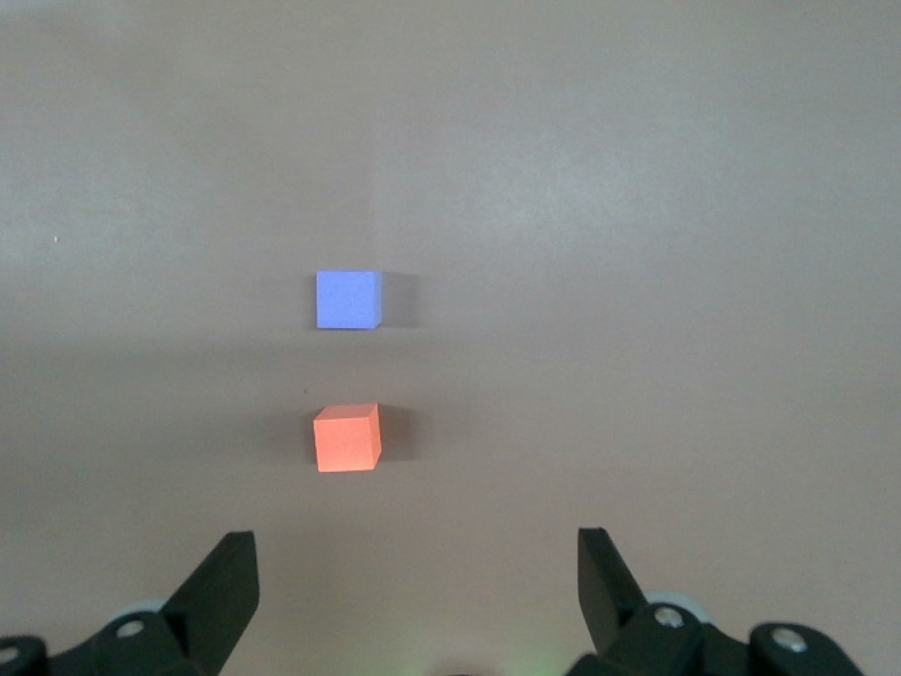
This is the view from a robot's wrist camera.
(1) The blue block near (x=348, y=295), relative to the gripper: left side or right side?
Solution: left
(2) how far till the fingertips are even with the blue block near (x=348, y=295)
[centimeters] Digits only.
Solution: 41.6
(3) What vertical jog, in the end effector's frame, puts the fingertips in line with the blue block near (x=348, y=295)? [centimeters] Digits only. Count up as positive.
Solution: 5.9
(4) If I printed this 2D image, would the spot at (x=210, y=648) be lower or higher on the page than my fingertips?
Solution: lower
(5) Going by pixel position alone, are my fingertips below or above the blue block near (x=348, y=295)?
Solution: below
